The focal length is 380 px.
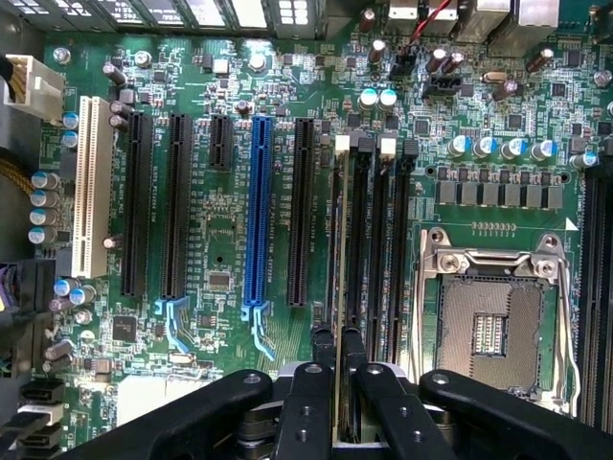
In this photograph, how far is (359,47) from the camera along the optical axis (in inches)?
7.36

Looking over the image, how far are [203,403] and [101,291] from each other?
0.423 ft

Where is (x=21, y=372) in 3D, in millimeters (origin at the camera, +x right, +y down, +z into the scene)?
(-131, 64, 172)

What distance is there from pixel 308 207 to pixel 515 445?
4.91 inches

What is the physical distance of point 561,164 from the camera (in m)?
0.18

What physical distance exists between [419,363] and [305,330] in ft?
0.19

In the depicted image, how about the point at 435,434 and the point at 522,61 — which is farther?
the point at 522,61

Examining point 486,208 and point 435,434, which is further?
point 486,208

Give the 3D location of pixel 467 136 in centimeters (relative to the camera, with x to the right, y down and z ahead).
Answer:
(8.0, -4.8, 18.5)

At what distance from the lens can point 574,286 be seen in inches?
7.24

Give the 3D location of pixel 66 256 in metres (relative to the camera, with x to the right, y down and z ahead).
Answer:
(-0.120, 0.011, 0.188)

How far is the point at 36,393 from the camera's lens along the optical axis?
184mm

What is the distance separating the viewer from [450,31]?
0.589 feet

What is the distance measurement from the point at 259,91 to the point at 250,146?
0.091ft

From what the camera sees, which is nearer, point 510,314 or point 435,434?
point 435,434

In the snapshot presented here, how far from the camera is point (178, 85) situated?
0.19m

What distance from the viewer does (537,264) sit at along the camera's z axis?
7.12 inches

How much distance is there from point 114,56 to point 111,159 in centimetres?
5.3

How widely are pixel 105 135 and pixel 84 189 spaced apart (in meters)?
0.03

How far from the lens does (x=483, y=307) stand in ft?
0.60

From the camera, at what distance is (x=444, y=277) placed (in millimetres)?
184
